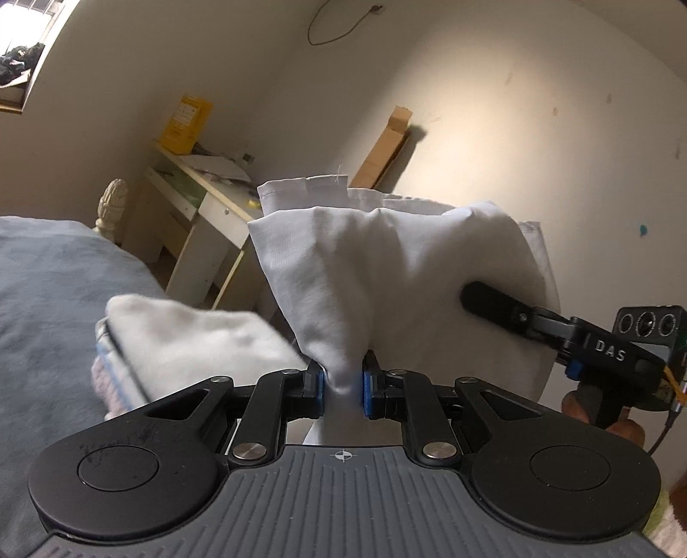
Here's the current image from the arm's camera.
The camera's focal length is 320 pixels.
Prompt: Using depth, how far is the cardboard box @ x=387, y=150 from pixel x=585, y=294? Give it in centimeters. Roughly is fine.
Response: about 104 centimeters

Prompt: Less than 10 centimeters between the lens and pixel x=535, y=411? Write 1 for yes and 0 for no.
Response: 1

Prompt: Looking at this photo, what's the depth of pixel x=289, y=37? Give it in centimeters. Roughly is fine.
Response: about 136 centimeters

